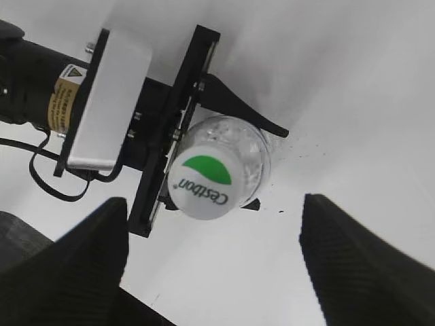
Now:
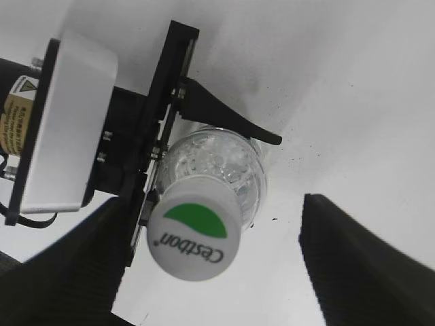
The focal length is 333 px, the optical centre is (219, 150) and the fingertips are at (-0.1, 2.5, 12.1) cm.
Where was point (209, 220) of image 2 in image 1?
[219, 170]
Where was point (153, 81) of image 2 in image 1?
[178, 74]
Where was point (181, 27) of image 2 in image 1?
[205, 31]
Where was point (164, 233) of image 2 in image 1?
[182, 179]
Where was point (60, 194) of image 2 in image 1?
[101, 150]
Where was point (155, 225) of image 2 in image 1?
[175, 173]
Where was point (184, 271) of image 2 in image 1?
[195, 210]
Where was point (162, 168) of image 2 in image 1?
[182, 145]
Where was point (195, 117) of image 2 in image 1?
[212, 107]
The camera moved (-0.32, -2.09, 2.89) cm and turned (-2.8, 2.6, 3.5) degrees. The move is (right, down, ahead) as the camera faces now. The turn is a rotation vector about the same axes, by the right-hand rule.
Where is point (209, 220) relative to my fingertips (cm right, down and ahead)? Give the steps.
Match in image 1: (219, 170)
Lens distortion: small
Corrected for the turn = (219, 170) rotated by (2.8, -2.6, -3.5) degrees = (205, 154)
Parallax in y = 154 - 220 = -66 px
Pixels from centre = 154 - 150 = 4 px
Depth = (focal length × move down - pixels from centre × move ahead) / parallax = (333 × (-2.09) - 4 × 2.89) / (-66) = (-695.97 - 11.56) / (-66) = -707.53 / (-66) = 10.7 cm
Right of the camera = (x - centre x) × depth / focal length = (209 - 219) × 10.7 / 333 = -0.3 cm
Down from the camera = (y - centre y) × depth / focal length = (220 - 150) × 10.7 / 333 = 2.2 cm
Offset = (right, down, depth) - fingertips = (-0.3, 2.2, 10.7) - (-0.1, 2.5, 12.1) = (-0.2, -0.3, -1.4) cm
Between the fingers? yes
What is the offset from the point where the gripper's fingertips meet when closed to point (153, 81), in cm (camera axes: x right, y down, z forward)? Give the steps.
Match in image 1: (178, 74)
Lens distortion: small
Corrected for the turn = (178, 74) rotated by (2.8, -2.6, -3.5) degrees = (157, 59)
Parallax in y = 59 - 81 = -22 px
Pixels from centre = 59 - 150 = -91 px
Depth = (focal length × move down - pixels from centre × move ahead) / parallax = (333 × (-2.09) - (-91) × 2.89) / (-22) = (-695.97 - (-262.99)) / (-22) = -432.98 / (-22) = 19.7 cm
Right of the camera = (x - centre x) × depth / focal length = (153 - 219) × 19.7 / 333 = -3.9 cm
Down from the camera = (y - centre y) × depth / focal length = (81 - 150) × 19.7 / 333 = -4.1 cm
Offset = (right, down, depth) - fingertips = (-3.9, -4.1, 19.7) - (-0.1, 2.5, 12.1) = (-3.8, -6.6, 7.6) cm
Between the fingers? no
